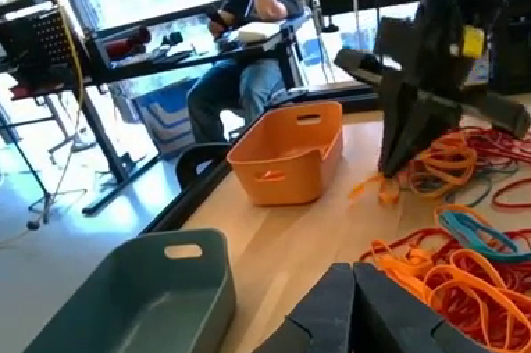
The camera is 0.228 meters above the work surface.
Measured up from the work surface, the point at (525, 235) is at 0.000 meters.
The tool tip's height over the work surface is 0.156 meters.
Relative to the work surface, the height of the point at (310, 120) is 0.040 meters.
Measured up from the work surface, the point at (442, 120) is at 0.074 meters.
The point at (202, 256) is 0.039 meters above the work surface.
